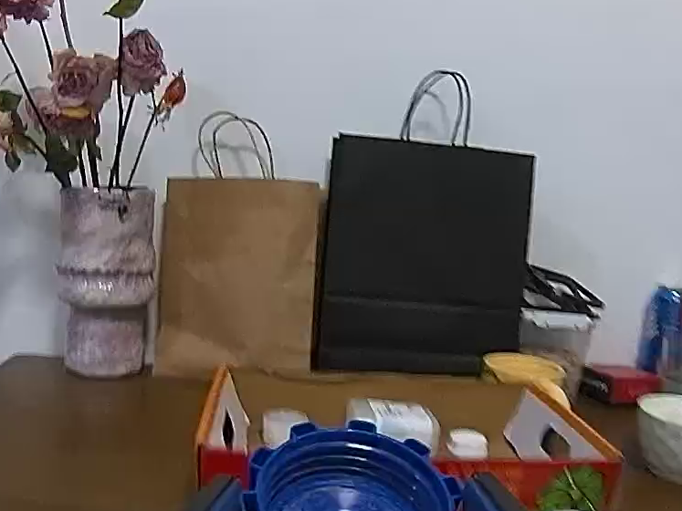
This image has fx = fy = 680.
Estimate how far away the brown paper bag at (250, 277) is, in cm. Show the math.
Actual size ≈ 20.9 cm
Endpoints: (160, 272), (314, 282)
Size in pixels = √((314 − 160)² + (282 − 272)²) = 154 px
Distance from the camera = focal length × actual size / size in pixels = 680 × 20.9 / 154 = 92.3 cm
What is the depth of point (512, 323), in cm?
86.1
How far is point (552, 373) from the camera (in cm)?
75.7
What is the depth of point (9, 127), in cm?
70.2
